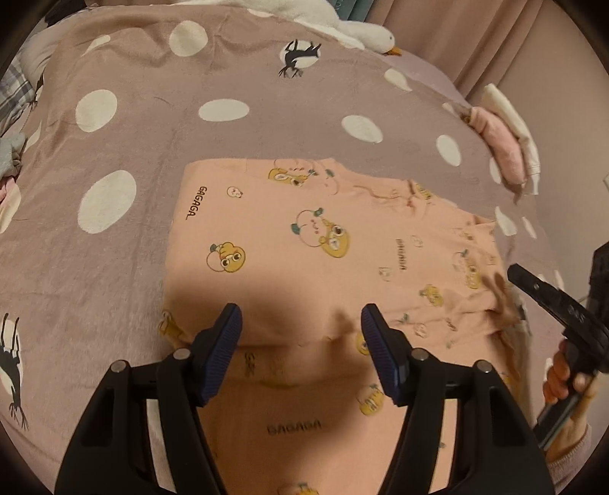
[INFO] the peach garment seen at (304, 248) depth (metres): 0.168
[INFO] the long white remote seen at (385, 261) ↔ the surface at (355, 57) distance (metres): not found
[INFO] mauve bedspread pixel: (191, 94)
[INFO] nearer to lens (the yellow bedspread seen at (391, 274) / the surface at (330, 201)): yellow bedspread not found
